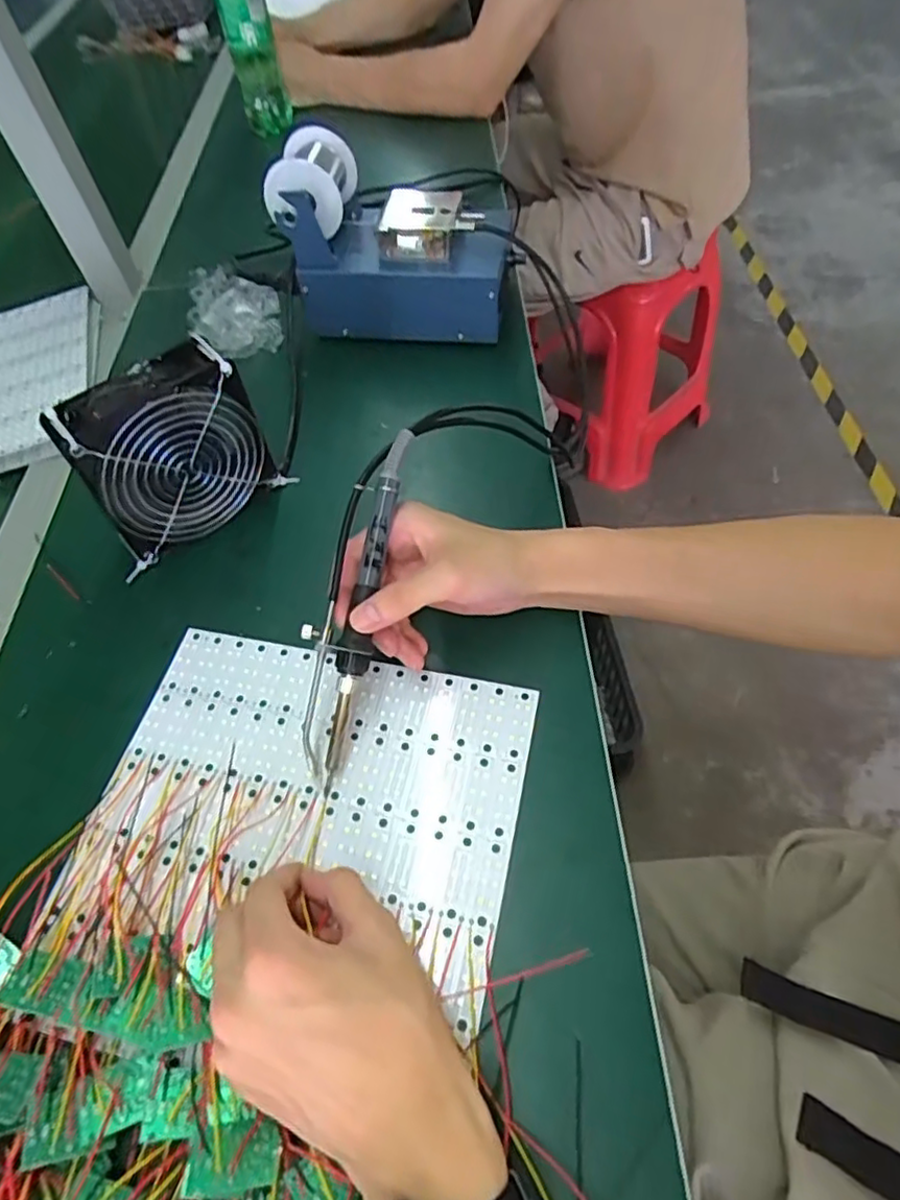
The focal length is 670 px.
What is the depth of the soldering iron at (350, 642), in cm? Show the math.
Edge pixels: (390, 446), (327, 784)
Physical size across the line of sight ≈ 19.9 cm
Size in the image = √((390 - 327)² + (784 - 446)²) = 344 px
Distance = focal length × physical size / size in the image = 670 × 19.9 / 344 = 38.8 cm
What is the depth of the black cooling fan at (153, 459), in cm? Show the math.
Edge pixels: (70, 468), (240, 375)
Physical size across the line of sight ≈ 13.4 cm
Size in the image = √((240 - 70)² + (468 - 375)²) = 194 px
Distance = focal length × physical size / size in the image = 670 × 13.4 / 194 = 46.3 cm
